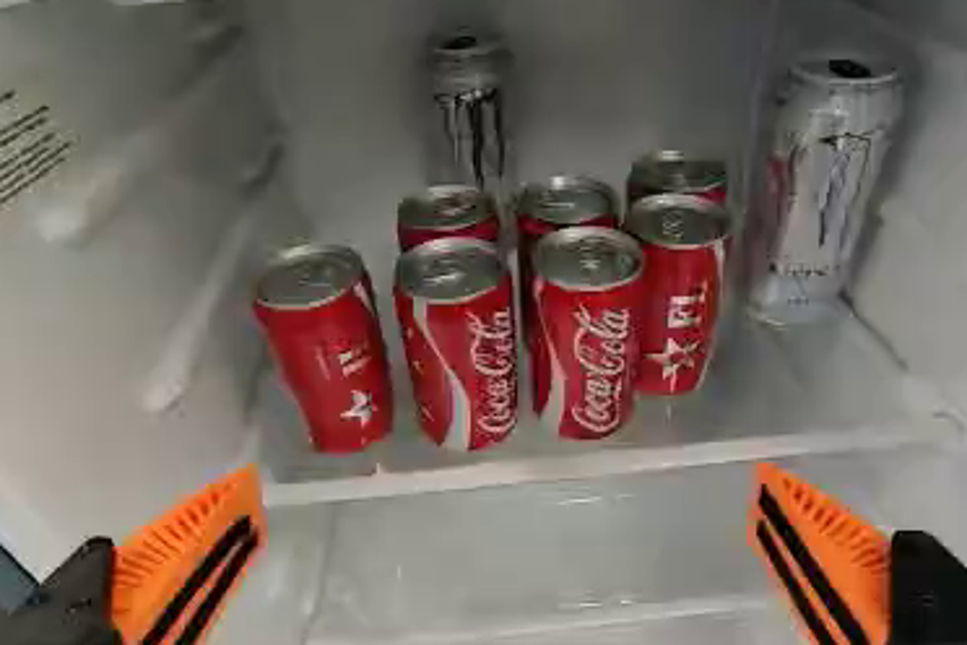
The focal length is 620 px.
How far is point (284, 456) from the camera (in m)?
0.353
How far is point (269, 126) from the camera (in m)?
0.440
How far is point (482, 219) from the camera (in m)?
0.328
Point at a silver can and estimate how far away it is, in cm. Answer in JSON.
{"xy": [825, 185], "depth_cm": 33.6}
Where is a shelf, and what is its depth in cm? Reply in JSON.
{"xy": [541, 469], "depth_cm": 33.0}
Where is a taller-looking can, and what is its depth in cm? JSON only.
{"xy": [466, 113], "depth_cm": 40.5}
